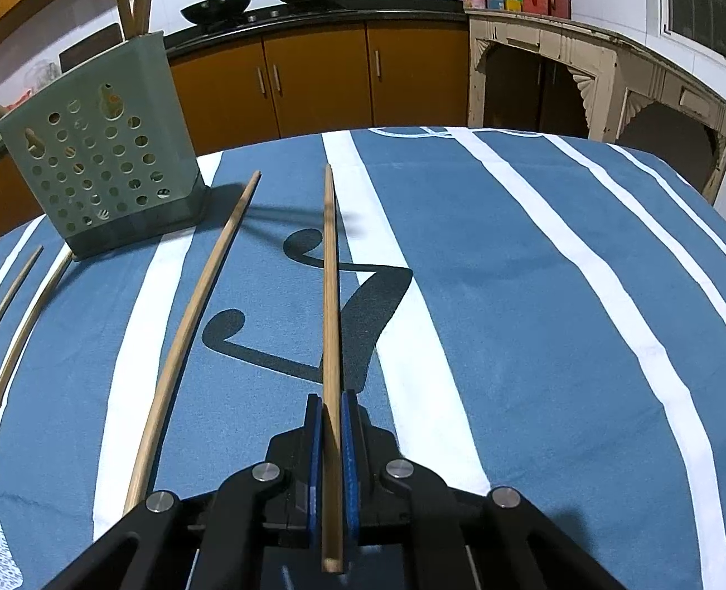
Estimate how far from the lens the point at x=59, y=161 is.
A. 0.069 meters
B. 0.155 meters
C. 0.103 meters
B. 0.155 meters
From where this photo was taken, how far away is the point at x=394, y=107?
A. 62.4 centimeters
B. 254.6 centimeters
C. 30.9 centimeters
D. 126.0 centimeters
D. 126.0 centimeters
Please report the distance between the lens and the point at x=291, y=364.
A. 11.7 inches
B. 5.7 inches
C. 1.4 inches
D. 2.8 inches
B. 5.7 inches
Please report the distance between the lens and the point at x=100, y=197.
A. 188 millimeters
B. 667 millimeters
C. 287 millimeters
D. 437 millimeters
A. 188 millimeters
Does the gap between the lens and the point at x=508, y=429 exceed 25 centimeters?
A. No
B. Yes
A. No
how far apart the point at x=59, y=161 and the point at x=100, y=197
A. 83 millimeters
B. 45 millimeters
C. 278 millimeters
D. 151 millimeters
B. 45 millimeters
